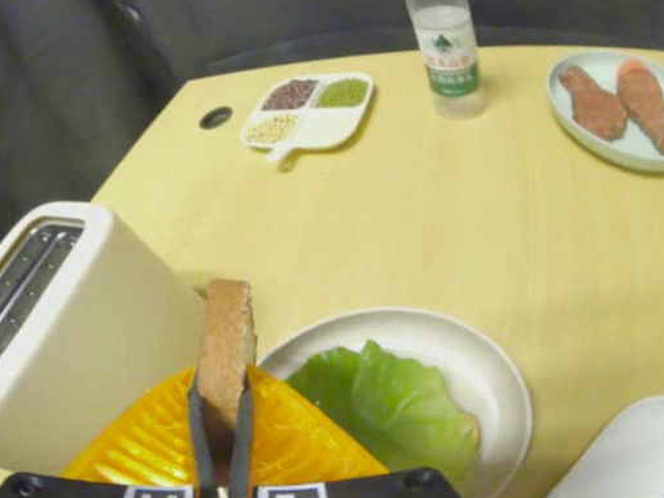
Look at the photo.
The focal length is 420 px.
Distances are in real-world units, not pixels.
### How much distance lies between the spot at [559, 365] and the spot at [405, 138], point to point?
~31.6 cm

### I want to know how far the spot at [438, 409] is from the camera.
~25.5 cm

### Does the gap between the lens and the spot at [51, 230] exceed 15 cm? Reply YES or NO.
YES

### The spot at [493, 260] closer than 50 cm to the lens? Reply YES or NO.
YES

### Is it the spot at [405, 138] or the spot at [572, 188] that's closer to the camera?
the spot at [572, 188]

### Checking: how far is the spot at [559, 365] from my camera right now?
~27.4 cm

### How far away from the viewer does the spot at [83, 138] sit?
~74.1 cm

